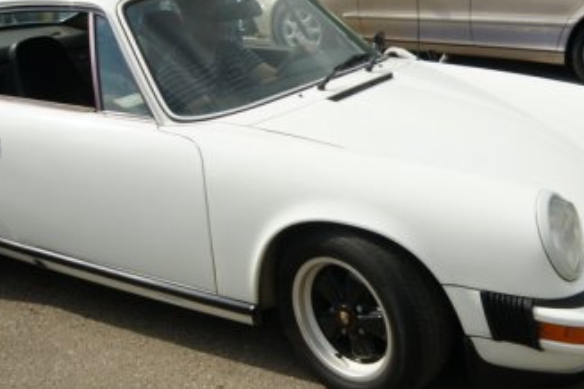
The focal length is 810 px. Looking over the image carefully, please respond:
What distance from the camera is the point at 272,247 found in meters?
2.91

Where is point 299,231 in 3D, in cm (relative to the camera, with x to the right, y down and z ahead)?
(3, 13, 284)

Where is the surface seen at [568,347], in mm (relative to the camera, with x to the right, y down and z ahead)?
(845, 468, 2382)

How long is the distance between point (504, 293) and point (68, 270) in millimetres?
1920

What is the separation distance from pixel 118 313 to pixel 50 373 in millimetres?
494

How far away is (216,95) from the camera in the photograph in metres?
3.23

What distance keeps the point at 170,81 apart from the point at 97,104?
1.09ft

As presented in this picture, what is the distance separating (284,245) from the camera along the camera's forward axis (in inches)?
115

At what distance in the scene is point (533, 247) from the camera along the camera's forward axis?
2.35 m

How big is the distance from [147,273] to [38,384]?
1.96ft

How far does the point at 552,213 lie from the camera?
242 centimetres

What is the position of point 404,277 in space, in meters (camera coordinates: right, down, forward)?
(0.36, 0.27, 2.57)

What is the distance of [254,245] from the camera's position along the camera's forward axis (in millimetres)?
2917

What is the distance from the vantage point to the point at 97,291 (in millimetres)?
4081

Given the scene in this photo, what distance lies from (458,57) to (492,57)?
0.86m

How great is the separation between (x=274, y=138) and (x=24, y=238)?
4.39ft

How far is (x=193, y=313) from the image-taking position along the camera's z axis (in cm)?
375

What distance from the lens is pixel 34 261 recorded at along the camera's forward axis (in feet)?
12.1
